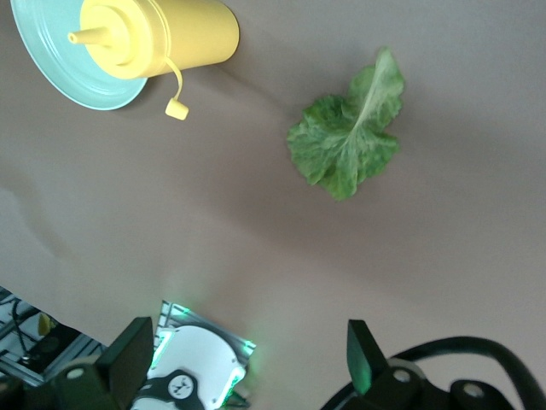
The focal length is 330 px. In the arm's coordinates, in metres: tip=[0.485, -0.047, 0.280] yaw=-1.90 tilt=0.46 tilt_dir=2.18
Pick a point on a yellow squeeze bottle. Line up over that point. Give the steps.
Yellow squeeze bottle: at (135, 38)
Going straight down, the gripper lands at: (327, 154)
Gap right in the image ≈ -0.124 m
Gap up in the image ≈ 0.127 m
Image right, in the arm's axes = (cos(yaw), sin(yaw)) = (cos(-1.90), sin(-1.90)) = (-0.323, -0.946)
Image up, in the arm's axes = (-sin(yaw), cos(yaw)) = (0.946, -0.323)
Move = gap right · image right + gap up · image up = -0.124 · (-0.323, -0.946) + 0.127 · (0.946, -0.323) = (0.160, 0.076) m
New position = tip + move = (0.485, -0.047) + (0.160, 0.076) = (0.645, 0.029) m
Length of the move = √(0.160² + 0.076²) = 0.177 m
Already lined up (within 0.02 m)? 0.177 ≥ 0.02, so no
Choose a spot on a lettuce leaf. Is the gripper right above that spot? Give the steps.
Lettuce leaf: at (339, 147)
Going straight down, the gripper lands at: (327, 154)
Gap right in the image ≈ 0.014 m
Gap up in the image ≈ 0.011 m
Image right, in the arm's axes = (cos(yaw), sin(yaw)) = (cos(-1.90), sin(-1.90)) = (-0.323, -0.946)
Image up, in the arm's axes = (-sin(yaw), cos(yaw)) = (0.946, -0.323)
Move = gap right · image right + gap up · image up = 0.014 · (-0.323, -0.946) + 0.011 · (0.946, -0.323) = (0.006, -0.017) m
New position = tip + move = (0.485, -0.047) + (0.006, -0.017) = (0.491, -0.064) m
Length of the move = √(0.006² + (-0.017)²) = 0.018 m
Lined up (within 0.02 m)? 0.018 < 0.02, so yes
